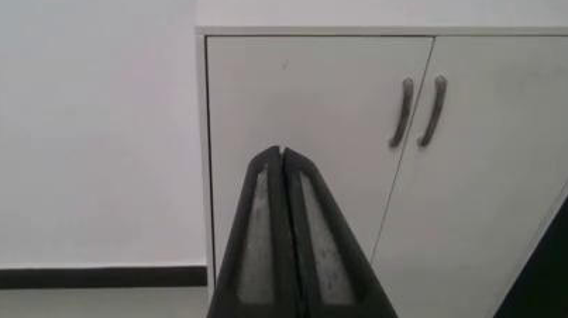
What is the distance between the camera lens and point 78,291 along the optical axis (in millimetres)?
1085

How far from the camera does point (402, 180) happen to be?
2.097ft

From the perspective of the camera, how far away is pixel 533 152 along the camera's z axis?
635 millimetres

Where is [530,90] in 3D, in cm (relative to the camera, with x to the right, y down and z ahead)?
(28.9, -8.0, 57.5)

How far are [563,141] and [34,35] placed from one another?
791 millimetres

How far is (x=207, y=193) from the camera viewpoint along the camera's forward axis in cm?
58.6

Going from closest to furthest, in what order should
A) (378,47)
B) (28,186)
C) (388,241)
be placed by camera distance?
(378,47), (388,241), (28,186)

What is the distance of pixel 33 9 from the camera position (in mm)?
704

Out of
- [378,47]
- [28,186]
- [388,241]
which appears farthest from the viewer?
[28,186]

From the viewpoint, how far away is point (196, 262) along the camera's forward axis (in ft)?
3.600

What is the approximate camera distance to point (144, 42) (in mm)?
761

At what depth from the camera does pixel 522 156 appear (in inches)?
25.10

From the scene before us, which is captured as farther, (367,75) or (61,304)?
(61,304)

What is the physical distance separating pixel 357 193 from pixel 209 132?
23.0 centimetres

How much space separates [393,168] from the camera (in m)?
0.624

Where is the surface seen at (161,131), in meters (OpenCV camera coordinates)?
(-0.235, -0.052, 0.868)

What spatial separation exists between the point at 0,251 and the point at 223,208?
705 mm

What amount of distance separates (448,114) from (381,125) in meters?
0.082

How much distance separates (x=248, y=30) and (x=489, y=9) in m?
0.285

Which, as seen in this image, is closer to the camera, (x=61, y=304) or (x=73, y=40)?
(x=73, y=40)

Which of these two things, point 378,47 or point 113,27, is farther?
point 113,27

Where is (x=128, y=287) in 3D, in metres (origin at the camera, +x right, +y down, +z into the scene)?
(-0.387, 0.321, 1.106)

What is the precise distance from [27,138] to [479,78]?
0.765m
